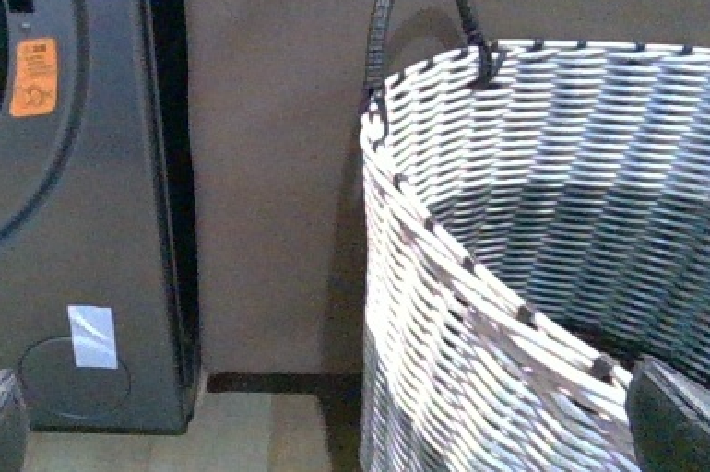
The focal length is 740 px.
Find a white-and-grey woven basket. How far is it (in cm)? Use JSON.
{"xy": [589, 207], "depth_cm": 62.3}
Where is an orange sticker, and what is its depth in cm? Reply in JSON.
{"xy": [35, 87], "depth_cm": 57.0}
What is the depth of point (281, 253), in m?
0.66
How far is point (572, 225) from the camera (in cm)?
63.5
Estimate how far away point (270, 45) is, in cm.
54.5
